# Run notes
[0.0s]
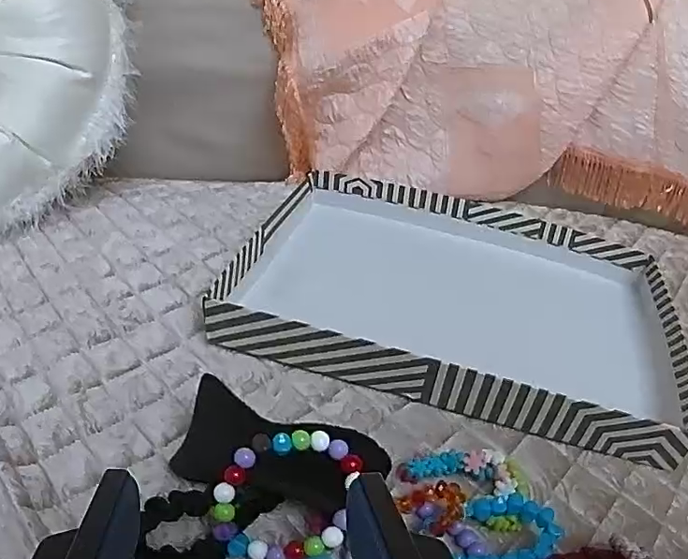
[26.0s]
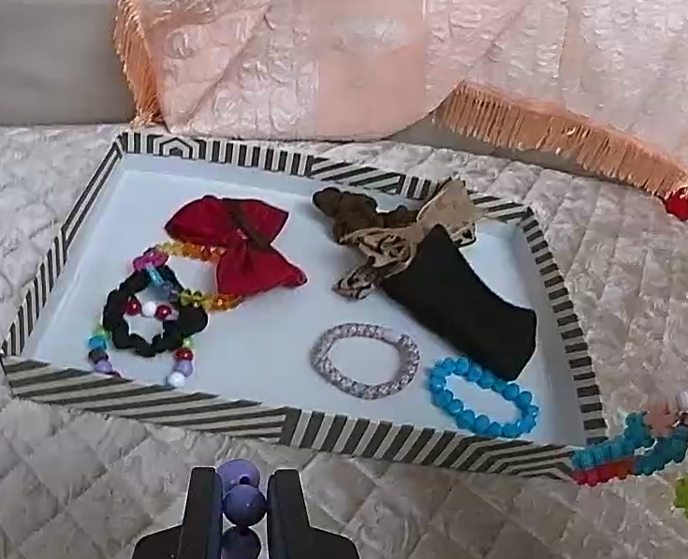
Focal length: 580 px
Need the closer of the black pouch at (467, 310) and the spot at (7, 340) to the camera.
It's the spot at (7, 340).

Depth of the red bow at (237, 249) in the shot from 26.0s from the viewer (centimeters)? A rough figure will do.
I'd say 36 cm.

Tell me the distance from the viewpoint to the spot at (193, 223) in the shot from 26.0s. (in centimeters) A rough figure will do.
Around 38 cm.

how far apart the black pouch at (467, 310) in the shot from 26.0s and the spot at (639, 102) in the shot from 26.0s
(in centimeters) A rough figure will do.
Approximately 41 cm.

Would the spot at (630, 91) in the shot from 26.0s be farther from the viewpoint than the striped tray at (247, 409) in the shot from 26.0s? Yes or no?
yes

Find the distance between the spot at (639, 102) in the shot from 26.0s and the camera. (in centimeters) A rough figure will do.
Maybe 57 cm.

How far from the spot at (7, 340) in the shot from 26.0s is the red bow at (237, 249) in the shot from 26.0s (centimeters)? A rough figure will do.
Around 15 cm, point to point.

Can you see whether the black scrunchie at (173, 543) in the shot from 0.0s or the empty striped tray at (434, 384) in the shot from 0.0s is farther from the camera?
My answer is the empty striped tray.

